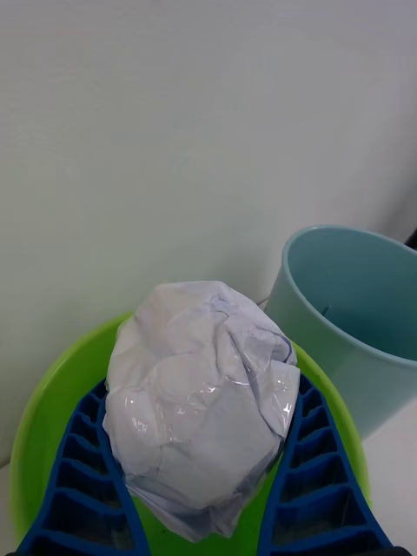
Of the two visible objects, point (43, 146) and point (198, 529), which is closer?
point (198, 529)

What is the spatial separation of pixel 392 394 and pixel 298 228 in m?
0.324

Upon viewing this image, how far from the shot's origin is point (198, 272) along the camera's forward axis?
0.415 meters

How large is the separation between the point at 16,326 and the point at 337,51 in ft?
1.301

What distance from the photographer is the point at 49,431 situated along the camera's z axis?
0.176 meters

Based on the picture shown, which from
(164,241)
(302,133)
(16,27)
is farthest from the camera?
(302,133)

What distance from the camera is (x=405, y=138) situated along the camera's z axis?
1.994 feet

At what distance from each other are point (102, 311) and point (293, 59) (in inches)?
11.66

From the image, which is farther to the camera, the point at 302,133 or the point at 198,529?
the point at 302,133

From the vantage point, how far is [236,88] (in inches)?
11.17

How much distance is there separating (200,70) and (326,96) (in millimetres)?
189

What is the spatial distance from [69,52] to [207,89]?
0.360ft

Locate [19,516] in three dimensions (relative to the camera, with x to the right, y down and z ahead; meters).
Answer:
(-0.072, 0.090, 0.129)

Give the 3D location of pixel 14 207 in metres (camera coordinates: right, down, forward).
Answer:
(-0.125, -0.047, 0.220)

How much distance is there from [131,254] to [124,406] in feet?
0.755

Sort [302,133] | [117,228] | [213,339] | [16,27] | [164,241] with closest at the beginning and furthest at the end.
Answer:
[213,339] < [16,27] < [117,228] < [164,241] < [302,133]

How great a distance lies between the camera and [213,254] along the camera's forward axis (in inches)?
16.25

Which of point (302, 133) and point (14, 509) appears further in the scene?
point (302, 133)

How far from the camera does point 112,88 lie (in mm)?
217

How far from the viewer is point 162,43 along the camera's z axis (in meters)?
0.220

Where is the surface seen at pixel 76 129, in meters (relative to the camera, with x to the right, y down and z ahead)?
(-0.084, -0.096, 0.218)

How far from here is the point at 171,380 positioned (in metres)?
0.104

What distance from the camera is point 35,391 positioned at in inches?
6.61
